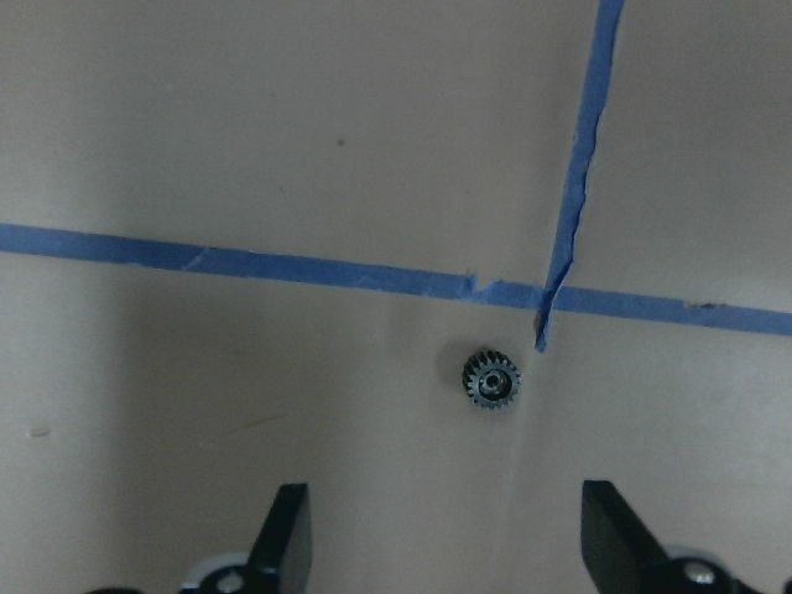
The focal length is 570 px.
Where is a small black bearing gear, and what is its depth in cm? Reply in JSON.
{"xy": [490, 376], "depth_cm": 22.7}
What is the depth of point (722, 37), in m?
0.220
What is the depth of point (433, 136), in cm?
21.4
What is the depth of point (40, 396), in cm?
21.5
